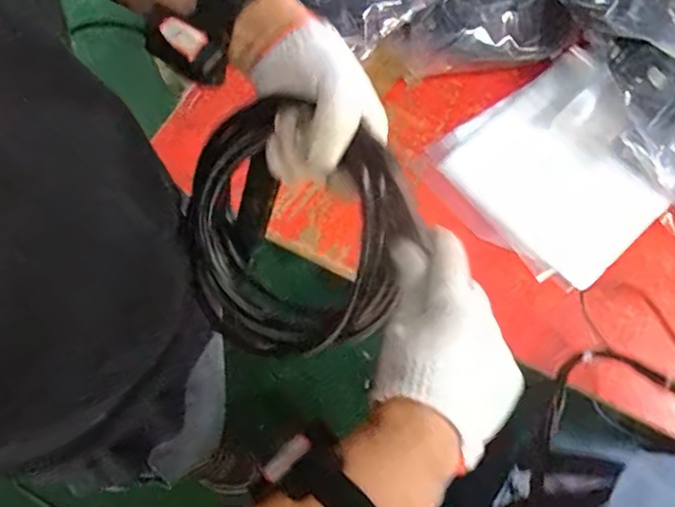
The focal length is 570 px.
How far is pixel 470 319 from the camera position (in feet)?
1.25

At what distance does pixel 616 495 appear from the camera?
0.47 metres

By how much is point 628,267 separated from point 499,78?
1.181ft

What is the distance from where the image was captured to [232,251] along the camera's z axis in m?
0.56

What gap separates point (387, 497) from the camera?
33.6cm

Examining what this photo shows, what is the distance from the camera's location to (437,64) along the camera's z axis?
3.065 ft

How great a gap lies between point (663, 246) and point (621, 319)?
14.1cm

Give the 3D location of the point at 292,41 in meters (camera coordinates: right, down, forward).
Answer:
(-0.034, -0.160, 0.427)

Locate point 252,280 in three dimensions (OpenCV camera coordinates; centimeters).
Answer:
(-8.5, 2.7, 57.1)

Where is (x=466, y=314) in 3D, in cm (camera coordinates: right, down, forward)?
(8.6, 4.1, 38.3)

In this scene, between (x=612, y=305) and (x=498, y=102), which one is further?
(x=498, y=102)

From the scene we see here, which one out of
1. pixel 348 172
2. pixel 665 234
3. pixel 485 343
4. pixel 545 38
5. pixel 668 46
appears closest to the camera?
pixel 485 343

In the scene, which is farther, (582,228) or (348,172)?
(582,228)

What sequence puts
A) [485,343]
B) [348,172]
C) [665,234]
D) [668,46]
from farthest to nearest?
[665,234] → [668,46] → [348,172] → [485,343]

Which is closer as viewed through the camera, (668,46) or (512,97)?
(668,46)

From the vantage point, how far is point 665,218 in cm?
84.6

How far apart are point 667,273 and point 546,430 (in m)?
0.39

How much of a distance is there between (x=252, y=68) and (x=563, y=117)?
0.60 metres

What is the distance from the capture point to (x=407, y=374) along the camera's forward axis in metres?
0.36

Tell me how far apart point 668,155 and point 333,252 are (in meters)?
0.47

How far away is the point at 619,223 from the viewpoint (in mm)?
869

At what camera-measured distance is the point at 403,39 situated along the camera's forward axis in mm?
927

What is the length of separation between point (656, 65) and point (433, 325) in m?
0.70
